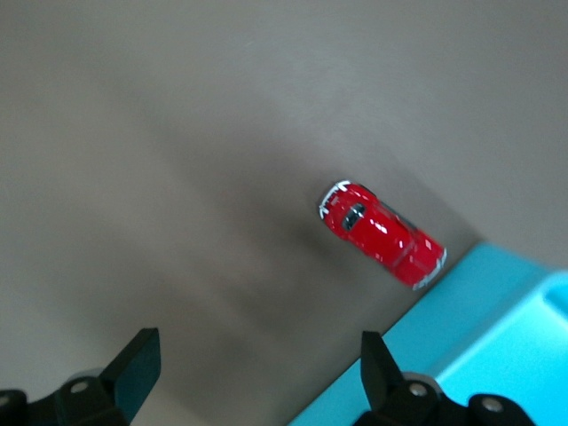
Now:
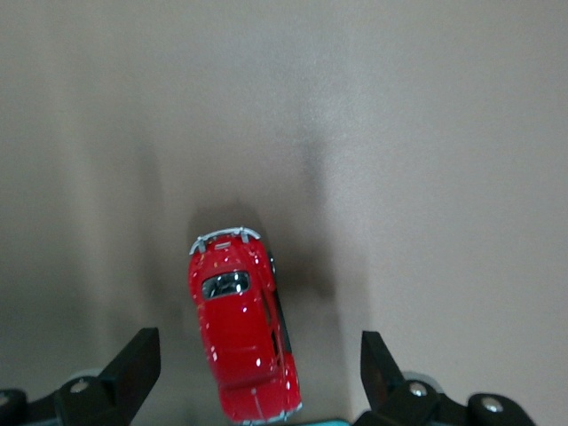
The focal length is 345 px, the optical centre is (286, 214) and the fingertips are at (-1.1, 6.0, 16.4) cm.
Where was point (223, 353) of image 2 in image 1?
[381, 252]
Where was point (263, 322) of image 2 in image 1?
[387, 220]
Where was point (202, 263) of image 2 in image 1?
[332, 218]
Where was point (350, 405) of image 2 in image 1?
[478, 230]
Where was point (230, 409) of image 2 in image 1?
[406, 279]
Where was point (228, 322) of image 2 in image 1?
[370, 234]
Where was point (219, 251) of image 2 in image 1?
[335, 205]
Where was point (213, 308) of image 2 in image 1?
[357, 234]
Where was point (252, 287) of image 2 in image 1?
[367, 208]
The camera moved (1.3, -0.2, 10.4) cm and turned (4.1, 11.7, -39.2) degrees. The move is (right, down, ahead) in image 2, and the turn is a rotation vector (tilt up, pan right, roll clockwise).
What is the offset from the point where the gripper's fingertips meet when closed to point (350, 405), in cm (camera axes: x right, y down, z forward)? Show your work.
Match in image 1: (478, 230)
Lens distortion: small
Without the rotation = (478, 230) rotated by (-4.1, -11.7, 39.2) degrees = (345, 340)
Shift in y = 340 - 405 = -65 px
Pixels from centre = 340 - 214 = 126 px
Depth = (focal length * move down - pixels from centre * move ahead) / shift = (345 * (-0.2) - 126 * 10.4) / (-65) = (-69 - 1310.4) / (-65) = -1379.4 / (-65) = 21.2 cm
Right of the camera ~ 4.0 cm
Down from the camera ~ 11.9 cm
From the fingertips = (right, down, depth) - fingertips = (4.0, 11.9, 21.2) - (-1.1, 6.0, 16.4) = (5.1, 5.9, 4.8) cm
Would the fingertips close on that exact spot? no
